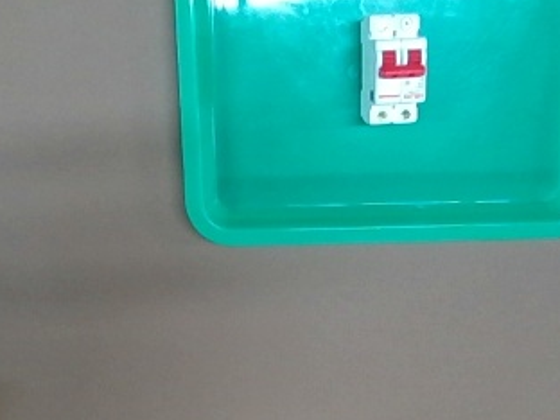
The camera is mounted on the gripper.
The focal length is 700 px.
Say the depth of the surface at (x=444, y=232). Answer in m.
0.570 meters

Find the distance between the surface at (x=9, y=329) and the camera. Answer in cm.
59.4 centimeters

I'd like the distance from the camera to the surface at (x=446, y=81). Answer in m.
0.565 meters

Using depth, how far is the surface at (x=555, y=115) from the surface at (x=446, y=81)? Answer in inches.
3.7 inches

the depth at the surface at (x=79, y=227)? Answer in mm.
578 millimeters

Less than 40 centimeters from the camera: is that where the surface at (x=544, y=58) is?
No

